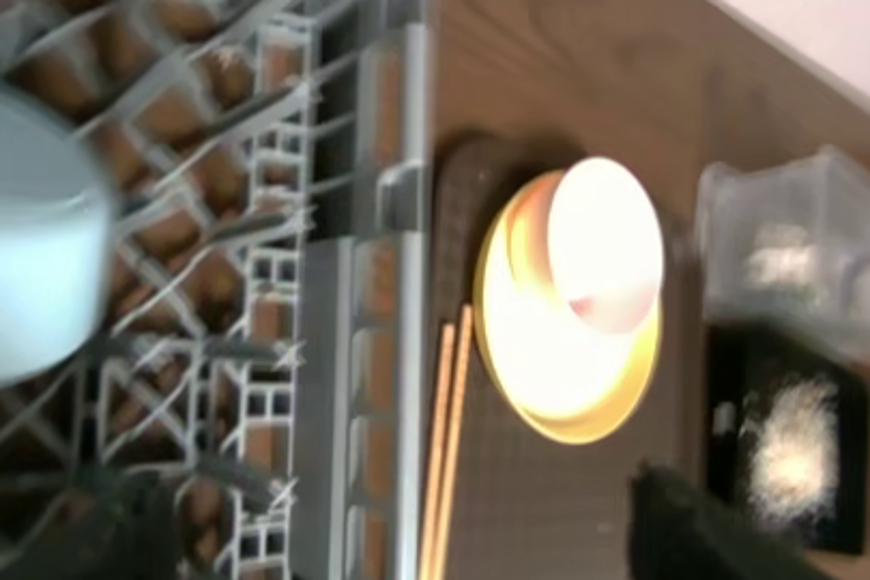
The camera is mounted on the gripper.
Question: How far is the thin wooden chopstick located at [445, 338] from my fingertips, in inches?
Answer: about 13.3 inches

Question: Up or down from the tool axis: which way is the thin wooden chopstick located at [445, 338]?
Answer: down

